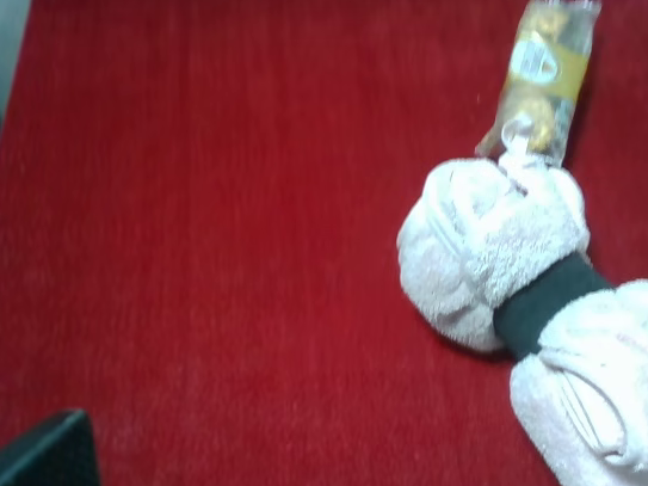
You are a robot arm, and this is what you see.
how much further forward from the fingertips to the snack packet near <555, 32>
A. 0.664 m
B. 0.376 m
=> B. 0.376 m
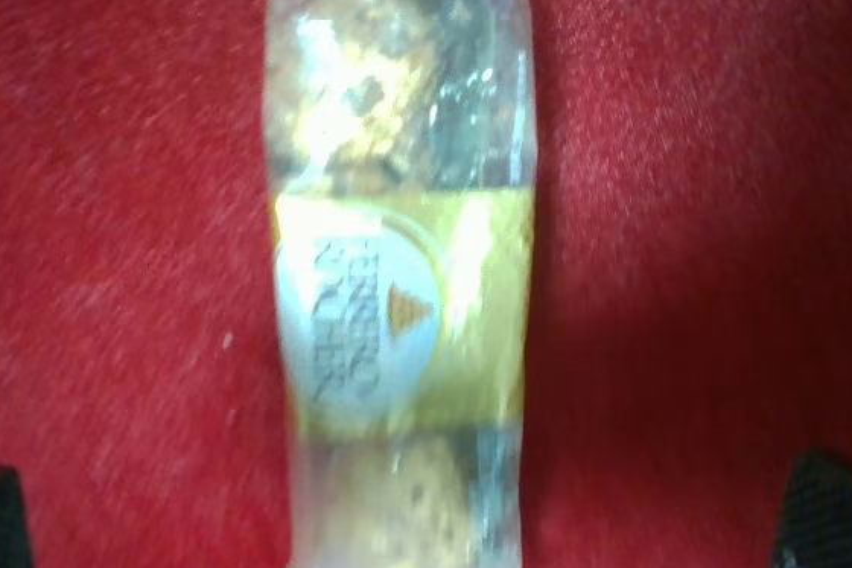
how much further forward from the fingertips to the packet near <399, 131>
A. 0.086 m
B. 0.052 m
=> B. 0.052 m
